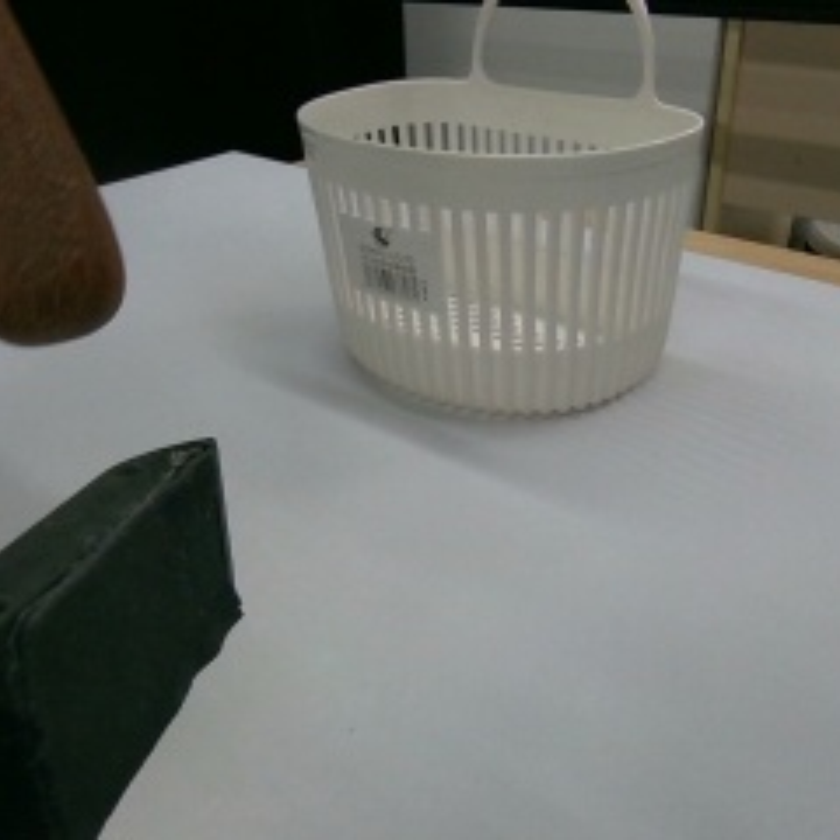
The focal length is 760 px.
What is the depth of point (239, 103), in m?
1.16
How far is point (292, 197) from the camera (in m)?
0.55
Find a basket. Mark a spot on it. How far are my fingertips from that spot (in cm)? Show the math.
Where the fingertips would meet: pixel (569, 463), depth ≈ 11.2 cm
Basket: pixel (502, 194), depth ≈ 24.3 cm
Ahead = object depth − fingertip depth = 24.3 − 11.2 = 13.1 cm
Right of the fingertips ≈ -1.1 cm
Down from the fingertips ≈ -7.8 cm
Total distance = √(ahead² + right² + down²) = √(13.1² + (-1.1)² + (-7.8)²) = 15.3 cm
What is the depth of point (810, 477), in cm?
26.3
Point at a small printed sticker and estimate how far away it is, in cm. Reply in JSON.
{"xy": [390, 253], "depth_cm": 26.9}
